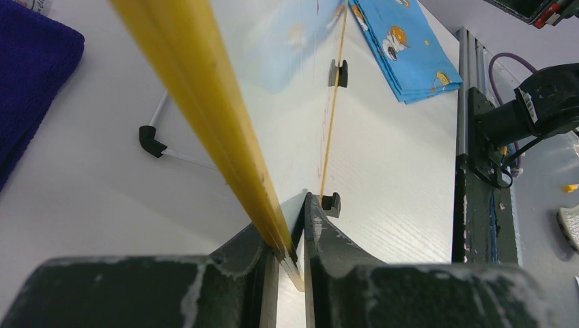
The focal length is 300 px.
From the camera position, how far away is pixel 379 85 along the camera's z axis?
40.4 centimetres

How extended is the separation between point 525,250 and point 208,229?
47.8 cm

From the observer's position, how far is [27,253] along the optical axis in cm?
16.4

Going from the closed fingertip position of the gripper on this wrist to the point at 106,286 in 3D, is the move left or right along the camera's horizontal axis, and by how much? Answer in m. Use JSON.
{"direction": "left", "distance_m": 0.018}

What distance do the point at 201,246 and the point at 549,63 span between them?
0.865 m

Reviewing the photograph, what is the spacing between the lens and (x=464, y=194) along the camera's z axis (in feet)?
1.342

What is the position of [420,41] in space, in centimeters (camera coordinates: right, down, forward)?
(21.2, -20.8, 49.3)

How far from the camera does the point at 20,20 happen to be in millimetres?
194

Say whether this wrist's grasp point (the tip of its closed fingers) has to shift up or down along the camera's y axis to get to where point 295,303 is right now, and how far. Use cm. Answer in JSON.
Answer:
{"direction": "down", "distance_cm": 9.0}

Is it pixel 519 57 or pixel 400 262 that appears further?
pixel 519 57

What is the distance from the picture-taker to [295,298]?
0.233 meters

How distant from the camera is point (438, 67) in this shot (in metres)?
0.490

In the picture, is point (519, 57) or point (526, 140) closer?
point (526, 140)

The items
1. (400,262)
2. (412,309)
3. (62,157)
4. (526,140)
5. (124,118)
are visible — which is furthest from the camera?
(526,140)

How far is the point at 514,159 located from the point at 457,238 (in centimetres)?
23.8

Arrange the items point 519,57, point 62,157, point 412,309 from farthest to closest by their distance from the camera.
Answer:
point 519,57
point 62,157
point 412,309

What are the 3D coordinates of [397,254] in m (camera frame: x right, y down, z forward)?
(0.107, 0.093, 0.306)

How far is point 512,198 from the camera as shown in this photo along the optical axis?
1.562 ft

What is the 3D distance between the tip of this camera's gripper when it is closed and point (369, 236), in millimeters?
174

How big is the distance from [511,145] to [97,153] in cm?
62.3

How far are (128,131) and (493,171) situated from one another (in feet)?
1.654

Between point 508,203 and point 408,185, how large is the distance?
223 mm

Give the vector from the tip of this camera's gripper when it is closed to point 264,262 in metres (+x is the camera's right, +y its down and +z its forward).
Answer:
(-0.005, 0.006, -0.076)

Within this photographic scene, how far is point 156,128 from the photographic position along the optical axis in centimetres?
22.6

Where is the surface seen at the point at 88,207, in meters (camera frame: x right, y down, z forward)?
(-0.131, 0.027, 0.186)

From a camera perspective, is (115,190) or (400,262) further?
(400,262)

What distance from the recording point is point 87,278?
0.105 feet
